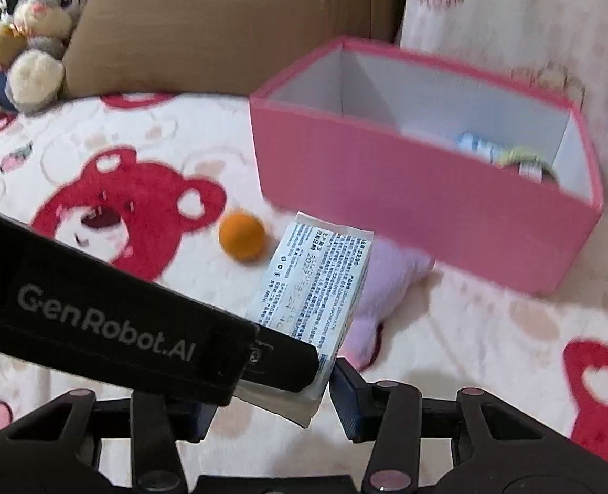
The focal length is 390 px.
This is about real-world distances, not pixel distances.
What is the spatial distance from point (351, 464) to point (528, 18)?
17.63 inches

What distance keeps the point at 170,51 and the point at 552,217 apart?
0.550 metres

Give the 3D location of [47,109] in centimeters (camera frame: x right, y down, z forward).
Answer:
(-49.3, -28.6, 61.6)

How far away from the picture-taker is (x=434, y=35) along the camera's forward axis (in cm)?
38.5

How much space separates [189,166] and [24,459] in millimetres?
413

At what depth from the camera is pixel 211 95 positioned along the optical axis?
21.91 inches

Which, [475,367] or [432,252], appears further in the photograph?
[432,252]

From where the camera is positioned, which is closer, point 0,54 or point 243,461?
point 243,461

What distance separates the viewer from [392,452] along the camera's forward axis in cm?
6.5

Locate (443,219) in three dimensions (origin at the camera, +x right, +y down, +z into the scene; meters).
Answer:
(0.108, -0.023, 0.290)

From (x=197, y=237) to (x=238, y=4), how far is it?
33.6 centimetres

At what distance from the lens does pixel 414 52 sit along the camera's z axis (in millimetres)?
392

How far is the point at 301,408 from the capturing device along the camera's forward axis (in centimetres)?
12.4

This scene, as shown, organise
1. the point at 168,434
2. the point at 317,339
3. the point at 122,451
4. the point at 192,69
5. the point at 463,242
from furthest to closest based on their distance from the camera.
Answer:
1. the point at 192,69
2. the point at 463,242
3. the point at 122,451
4. the point at 317,339
5. the point at 168,434

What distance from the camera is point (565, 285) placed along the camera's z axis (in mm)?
296

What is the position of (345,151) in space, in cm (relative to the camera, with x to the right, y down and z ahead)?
(3.2, -7.2, 29.1)

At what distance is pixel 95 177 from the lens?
0.431 metres

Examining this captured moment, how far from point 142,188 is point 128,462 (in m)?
0.298

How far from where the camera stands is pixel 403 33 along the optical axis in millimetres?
426

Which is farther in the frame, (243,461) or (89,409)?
(243,461)

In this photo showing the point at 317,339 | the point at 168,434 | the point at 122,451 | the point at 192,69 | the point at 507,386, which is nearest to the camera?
the point at 168,434

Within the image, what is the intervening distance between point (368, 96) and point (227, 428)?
15.86 inches

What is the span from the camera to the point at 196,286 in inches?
12.22
